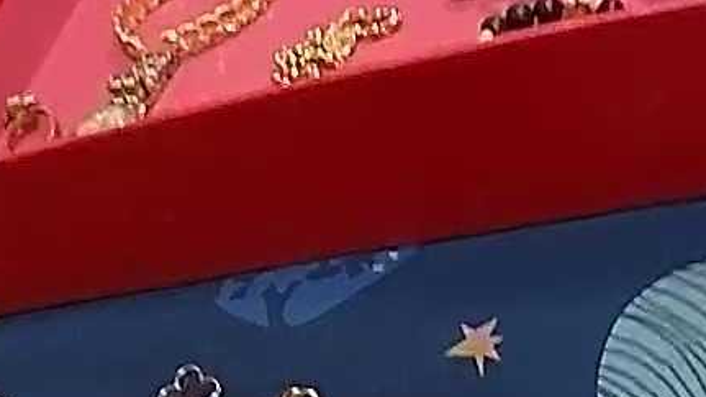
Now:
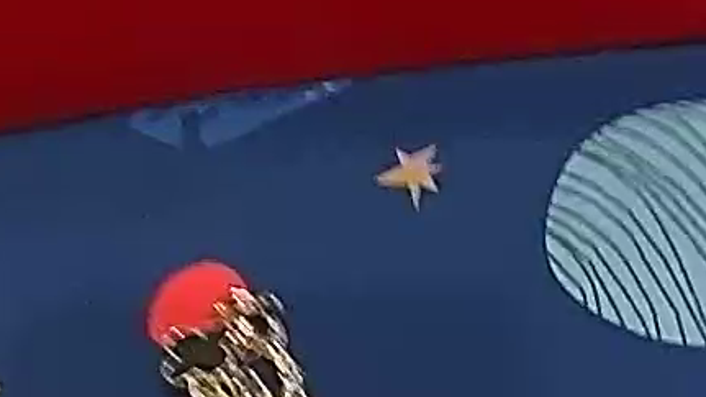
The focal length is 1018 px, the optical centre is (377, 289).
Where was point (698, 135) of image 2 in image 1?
out of view
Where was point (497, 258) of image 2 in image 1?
out of view
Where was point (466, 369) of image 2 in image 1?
out of view
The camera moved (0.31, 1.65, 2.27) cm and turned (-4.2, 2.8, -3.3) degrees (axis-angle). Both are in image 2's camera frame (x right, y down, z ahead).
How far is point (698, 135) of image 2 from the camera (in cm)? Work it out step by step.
Same point in image 1: out of view, so can't triangulate
Depth: about 17.3 cm
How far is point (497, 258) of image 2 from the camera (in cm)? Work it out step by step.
Same point in image 1: out of view, so can't triangulate
Depth: about 17.0 cm
